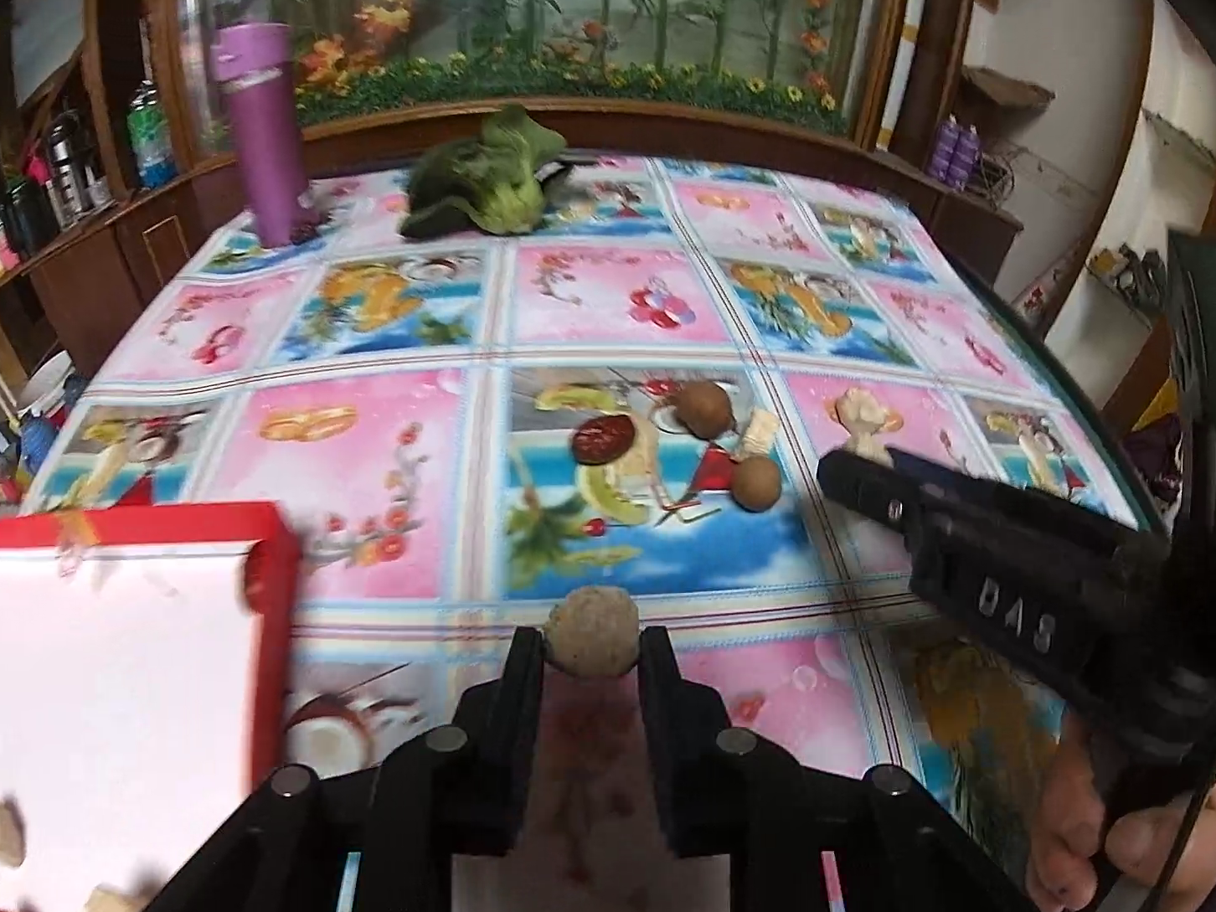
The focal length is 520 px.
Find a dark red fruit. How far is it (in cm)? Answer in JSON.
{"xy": [603, 439], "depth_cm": 20.7}
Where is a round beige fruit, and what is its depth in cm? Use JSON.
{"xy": [595, 631], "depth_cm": 11.3}
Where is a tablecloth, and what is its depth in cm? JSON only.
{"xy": [392, 466], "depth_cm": 20.8}
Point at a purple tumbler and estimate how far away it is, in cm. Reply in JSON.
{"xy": [262, 131], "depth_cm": 26.7}
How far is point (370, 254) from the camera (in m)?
0.33
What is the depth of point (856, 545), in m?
0.20
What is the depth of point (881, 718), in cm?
15.4
